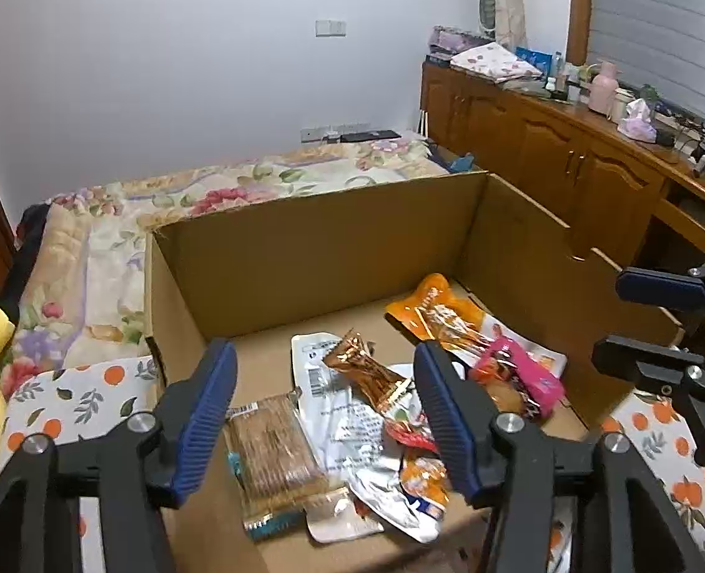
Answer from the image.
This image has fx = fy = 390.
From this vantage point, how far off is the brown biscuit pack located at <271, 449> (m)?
0.222 meters
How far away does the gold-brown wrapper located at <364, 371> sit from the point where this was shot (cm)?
27.8 centimeters
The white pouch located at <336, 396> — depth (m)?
0.277 meters
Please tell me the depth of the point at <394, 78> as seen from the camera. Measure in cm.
198.1 centimeters
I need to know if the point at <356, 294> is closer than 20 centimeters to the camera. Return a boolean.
false
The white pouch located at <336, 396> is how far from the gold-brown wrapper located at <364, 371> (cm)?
2.8 centimeters
